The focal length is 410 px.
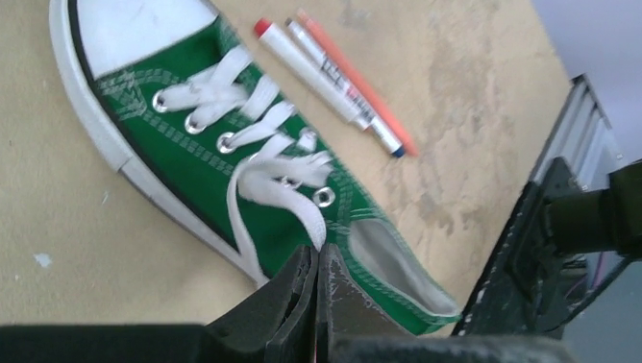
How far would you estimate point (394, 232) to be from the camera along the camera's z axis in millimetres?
220

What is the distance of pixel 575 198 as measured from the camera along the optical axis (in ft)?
1.328

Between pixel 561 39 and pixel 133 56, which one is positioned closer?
pixel 133 56

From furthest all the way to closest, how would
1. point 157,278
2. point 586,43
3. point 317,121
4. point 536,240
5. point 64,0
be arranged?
point 586,43 > point 536,240 > point 317,121 > point 157,278 > point 64,0

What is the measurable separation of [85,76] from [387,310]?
183 mm

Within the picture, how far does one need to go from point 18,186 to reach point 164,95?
7.4cm

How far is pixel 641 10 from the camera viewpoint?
51.2cm

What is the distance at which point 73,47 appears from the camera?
0.182 meters

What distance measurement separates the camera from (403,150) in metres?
0.322

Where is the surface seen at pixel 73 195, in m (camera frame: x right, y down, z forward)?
(-0.114, 0.007, 0.195)

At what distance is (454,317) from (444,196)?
157mm

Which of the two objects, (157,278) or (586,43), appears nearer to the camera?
(157,278)

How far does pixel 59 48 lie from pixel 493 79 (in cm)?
40.9

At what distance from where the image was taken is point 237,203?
19.1 centimetres

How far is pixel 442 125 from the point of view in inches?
14.83

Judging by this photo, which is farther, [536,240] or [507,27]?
[507,27]

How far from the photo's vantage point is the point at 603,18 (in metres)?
0.542

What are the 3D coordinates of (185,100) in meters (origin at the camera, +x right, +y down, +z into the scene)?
(-0.060, -0.036, 0.188)

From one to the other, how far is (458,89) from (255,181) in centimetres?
29.8

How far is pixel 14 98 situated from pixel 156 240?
0.089m

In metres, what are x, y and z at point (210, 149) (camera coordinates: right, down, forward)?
(-0.051, -0.015, 0.194)

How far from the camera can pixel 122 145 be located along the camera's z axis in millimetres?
190

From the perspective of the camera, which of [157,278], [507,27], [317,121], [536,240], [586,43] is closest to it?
[157,278]
